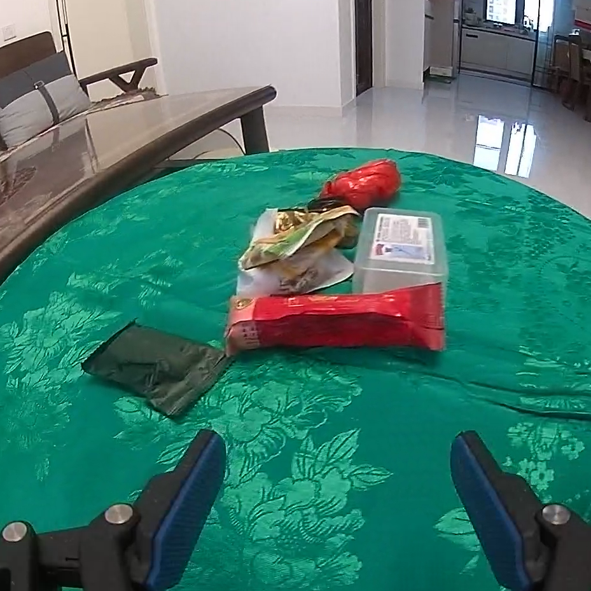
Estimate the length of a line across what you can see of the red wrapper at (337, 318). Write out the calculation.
True size ≈ 12.3 cm
Opposite edges: (228, 321), (443, 316)
Apparent size = √((443 - 228)² + (321 - 316)²) = 215 px
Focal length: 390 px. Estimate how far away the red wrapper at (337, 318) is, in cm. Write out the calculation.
Depth = focal length × true size / apparent size = 390 × 12.3 / 215 = 22.3 cm
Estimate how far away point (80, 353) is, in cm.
23.9
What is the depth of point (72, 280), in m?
0.304
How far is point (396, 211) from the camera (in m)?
0.292
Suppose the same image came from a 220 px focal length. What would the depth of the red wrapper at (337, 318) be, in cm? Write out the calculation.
Depth = focal length × true size / apparent size = 220 × 12.3 / 215 = 12.6 cm
